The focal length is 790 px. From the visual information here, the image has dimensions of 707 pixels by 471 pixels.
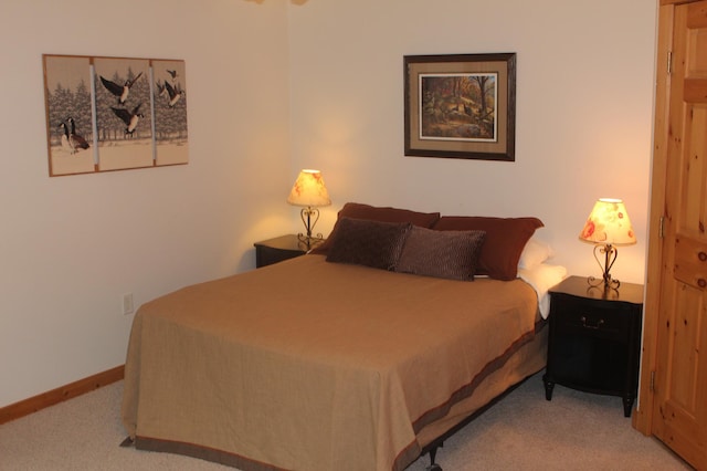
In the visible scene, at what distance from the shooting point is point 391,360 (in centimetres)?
319

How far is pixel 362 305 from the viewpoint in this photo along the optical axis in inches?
152

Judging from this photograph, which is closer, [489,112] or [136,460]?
[136,460]

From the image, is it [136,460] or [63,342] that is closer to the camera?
[136,460]

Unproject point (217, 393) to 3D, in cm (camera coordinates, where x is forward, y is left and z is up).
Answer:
(356, 62, -71)

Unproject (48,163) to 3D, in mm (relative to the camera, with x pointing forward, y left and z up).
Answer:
(4172, 1617, 383)

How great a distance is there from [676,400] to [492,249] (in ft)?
4.18

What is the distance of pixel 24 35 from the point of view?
3.99 m

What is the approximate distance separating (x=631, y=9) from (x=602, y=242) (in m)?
1.26

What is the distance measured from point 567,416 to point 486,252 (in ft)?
3.22

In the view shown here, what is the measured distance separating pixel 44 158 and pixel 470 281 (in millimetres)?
2369

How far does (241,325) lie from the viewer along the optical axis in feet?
11.8

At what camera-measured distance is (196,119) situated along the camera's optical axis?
16.4 ft

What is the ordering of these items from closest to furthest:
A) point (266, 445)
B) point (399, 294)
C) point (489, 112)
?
point (266, 445), point (399, 294), point (489, 112)

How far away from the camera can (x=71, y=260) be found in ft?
14.2

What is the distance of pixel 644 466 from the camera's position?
356 centimetres

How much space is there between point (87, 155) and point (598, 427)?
3.07m

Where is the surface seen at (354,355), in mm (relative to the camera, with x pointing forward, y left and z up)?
(3223, -2, -490)

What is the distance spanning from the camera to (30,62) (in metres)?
4.03

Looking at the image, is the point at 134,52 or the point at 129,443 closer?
the point at 129,443

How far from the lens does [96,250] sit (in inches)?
176

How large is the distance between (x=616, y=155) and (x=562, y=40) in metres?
0.72

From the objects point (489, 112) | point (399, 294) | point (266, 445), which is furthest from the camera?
point (489, 112)
